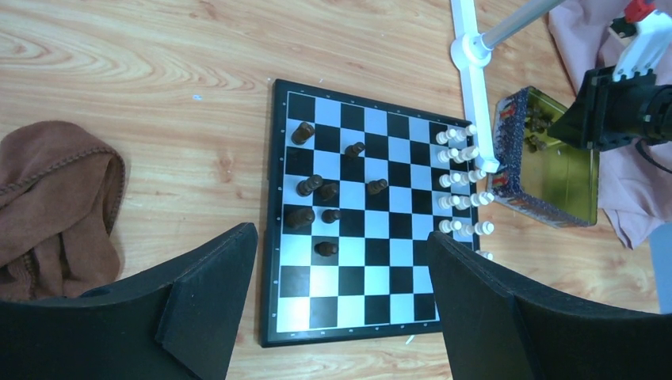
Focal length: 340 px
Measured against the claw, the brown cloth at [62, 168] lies left.
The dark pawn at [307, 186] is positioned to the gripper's left.
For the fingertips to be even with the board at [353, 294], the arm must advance 7.2 cm.
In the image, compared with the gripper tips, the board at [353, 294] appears lower.
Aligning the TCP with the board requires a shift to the right.
